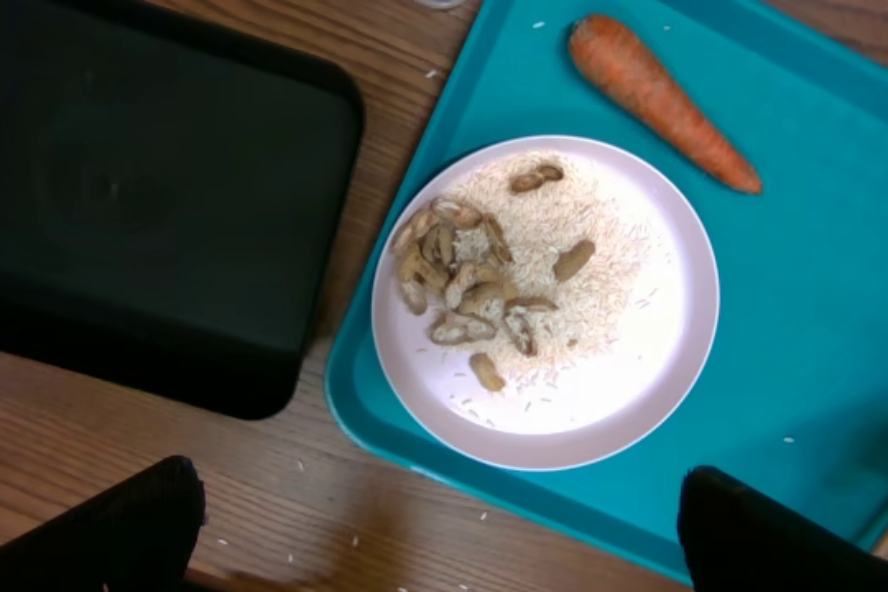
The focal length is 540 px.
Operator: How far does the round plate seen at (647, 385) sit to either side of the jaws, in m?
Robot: 0.119 m to the right
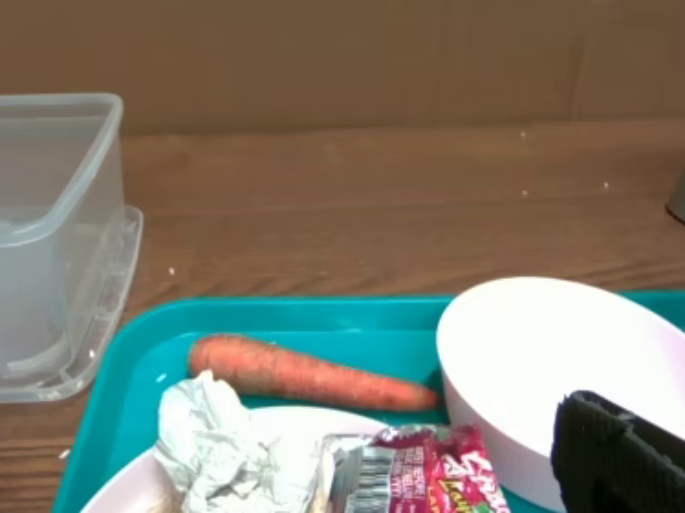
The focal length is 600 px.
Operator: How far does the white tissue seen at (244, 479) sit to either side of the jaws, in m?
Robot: 0.010 m to the left
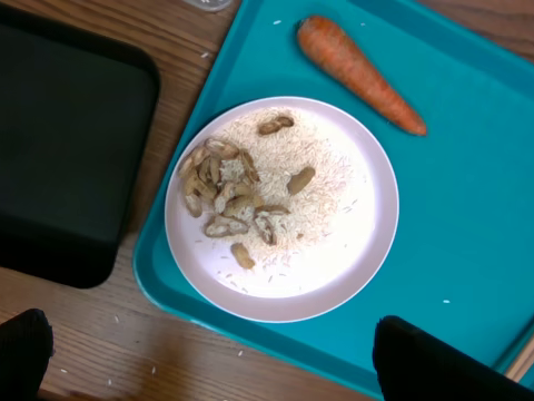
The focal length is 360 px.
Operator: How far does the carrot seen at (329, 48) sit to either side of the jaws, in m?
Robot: 0.082 m to the right
